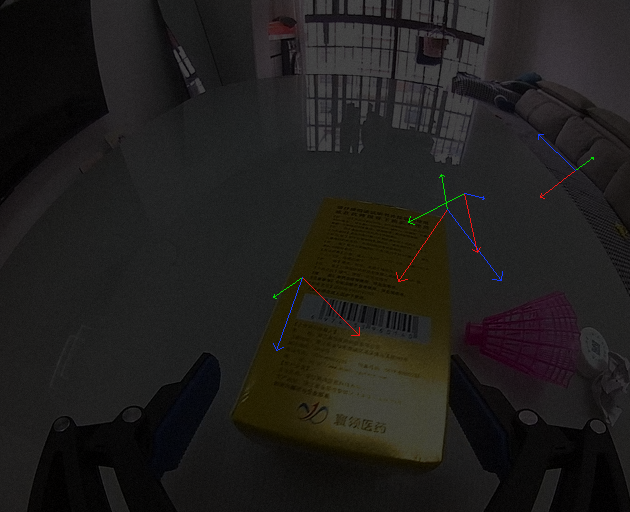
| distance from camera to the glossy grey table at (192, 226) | 25.2 cm |
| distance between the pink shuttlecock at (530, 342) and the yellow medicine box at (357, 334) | 11.6 cm |
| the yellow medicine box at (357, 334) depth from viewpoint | 9.8 cm |
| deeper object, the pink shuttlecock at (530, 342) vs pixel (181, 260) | pixel (181, 260) |
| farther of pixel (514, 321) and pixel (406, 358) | pixel (514, 321) |
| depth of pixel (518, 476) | 3.7 cm |
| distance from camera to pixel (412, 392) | 8.2 cm |
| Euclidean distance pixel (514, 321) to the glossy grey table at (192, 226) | 27.0 cm |
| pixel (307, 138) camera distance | 38.6 cm |
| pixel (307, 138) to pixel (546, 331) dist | 36.8 cm |
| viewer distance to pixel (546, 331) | 12.2 cm |
